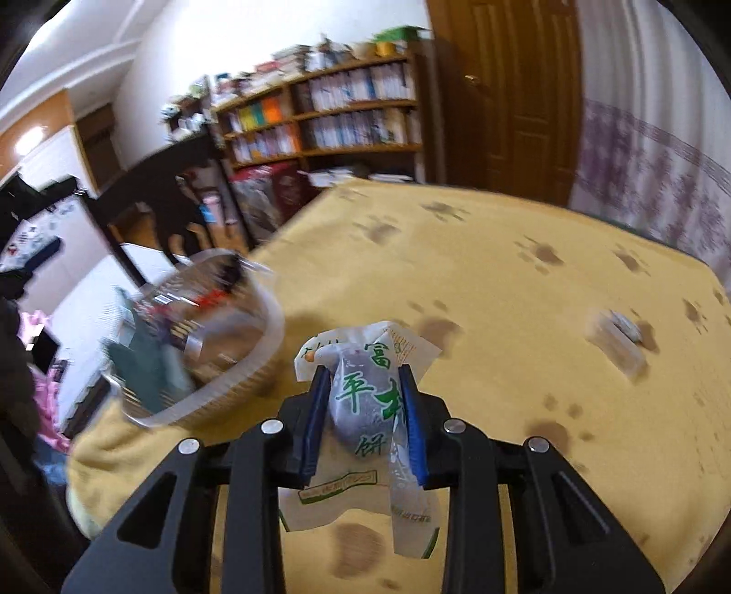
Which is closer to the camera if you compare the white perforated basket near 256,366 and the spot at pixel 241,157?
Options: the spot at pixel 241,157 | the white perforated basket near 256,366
the white perforated basket near 256,366
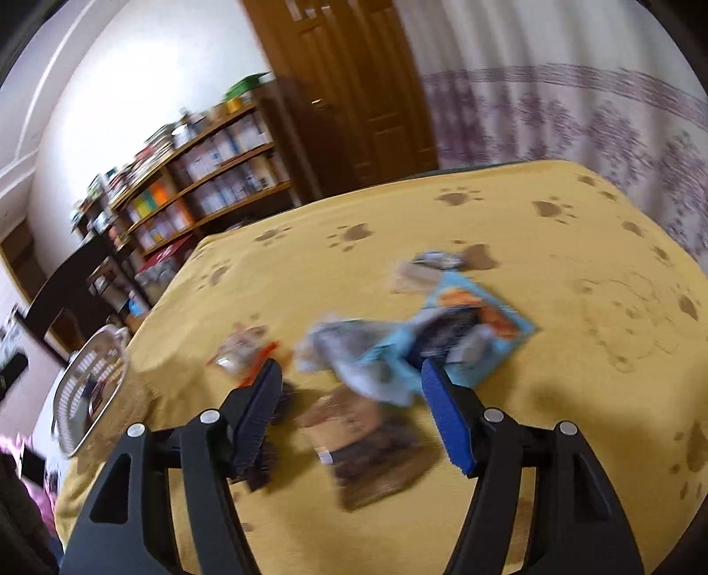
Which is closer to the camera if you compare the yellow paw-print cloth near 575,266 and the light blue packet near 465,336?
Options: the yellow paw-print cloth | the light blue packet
the light blue packet
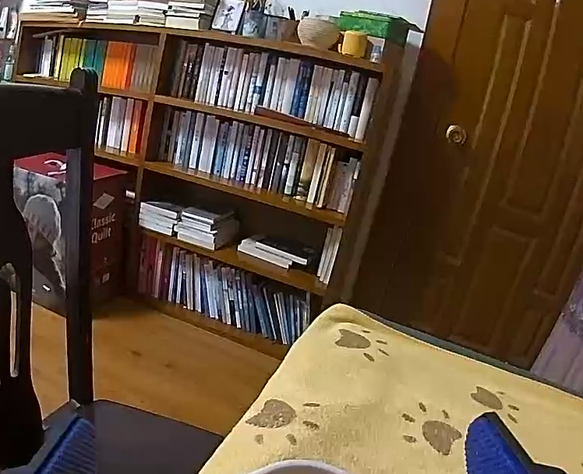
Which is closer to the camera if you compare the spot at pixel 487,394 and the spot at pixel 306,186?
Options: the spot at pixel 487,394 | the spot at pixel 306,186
the spot at pixel 487,394
